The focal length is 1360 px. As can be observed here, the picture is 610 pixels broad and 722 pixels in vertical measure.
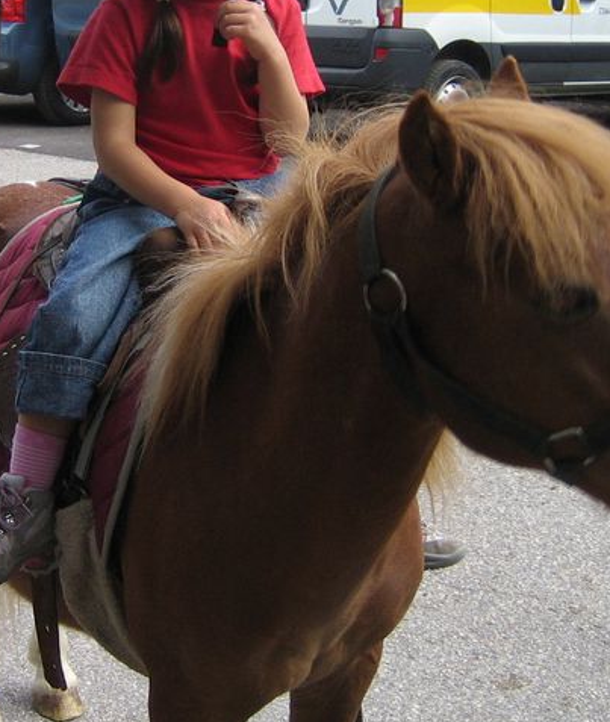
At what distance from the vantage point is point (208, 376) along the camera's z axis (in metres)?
2.09

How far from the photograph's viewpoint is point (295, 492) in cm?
201

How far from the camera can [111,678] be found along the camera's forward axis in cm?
362

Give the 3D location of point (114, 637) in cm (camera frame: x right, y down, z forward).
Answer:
(-34, 49, 247)

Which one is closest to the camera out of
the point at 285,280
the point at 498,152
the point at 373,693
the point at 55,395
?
the point at 498,152

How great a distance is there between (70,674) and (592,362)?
232 centimetres

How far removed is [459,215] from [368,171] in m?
0.30

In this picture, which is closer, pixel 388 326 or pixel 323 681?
pixel 388 326

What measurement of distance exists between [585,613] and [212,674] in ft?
6.31

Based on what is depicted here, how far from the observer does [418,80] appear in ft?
33.0

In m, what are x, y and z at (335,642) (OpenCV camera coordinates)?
(0.05, 0.45, 2.22)

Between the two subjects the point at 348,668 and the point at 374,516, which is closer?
the point at 374,516

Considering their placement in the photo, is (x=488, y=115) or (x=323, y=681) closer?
(x=488, y=115)

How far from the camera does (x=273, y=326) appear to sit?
2.04m

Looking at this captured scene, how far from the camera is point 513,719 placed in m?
3.32

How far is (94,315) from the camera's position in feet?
8.00

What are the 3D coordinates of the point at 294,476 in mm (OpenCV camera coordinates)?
(-15, 168, 2010)

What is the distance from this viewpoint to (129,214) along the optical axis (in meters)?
2.57

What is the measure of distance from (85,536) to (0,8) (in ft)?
37.9

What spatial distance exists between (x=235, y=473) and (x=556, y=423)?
0.62 m

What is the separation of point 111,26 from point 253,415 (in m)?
0.88

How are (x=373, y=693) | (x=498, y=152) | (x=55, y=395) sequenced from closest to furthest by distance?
(x=498, y=152) < (x=55, y=395) < (x=373, y=693)

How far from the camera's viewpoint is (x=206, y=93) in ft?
8.46
